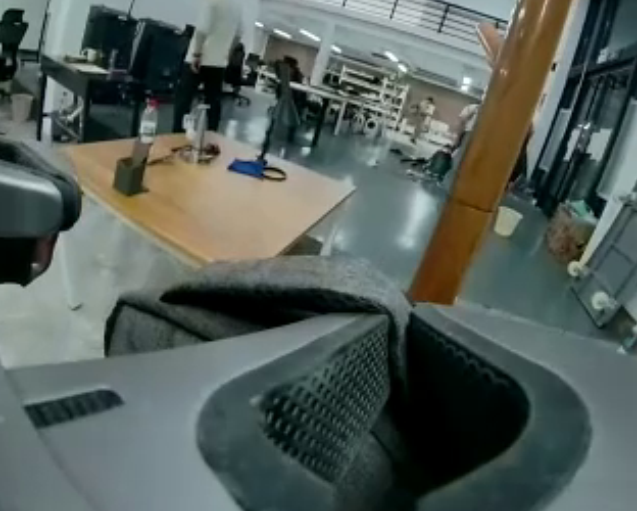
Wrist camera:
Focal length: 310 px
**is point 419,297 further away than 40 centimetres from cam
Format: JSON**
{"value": false}

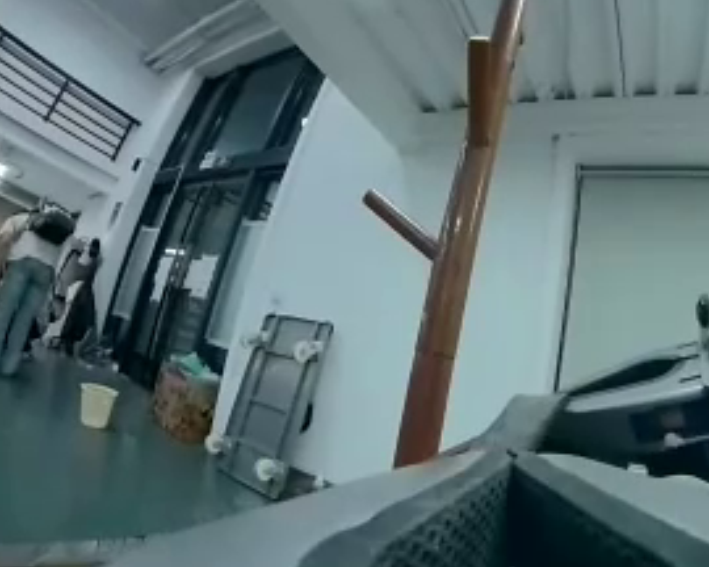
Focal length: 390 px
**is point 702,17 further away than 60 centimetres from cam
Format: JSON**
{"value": true}

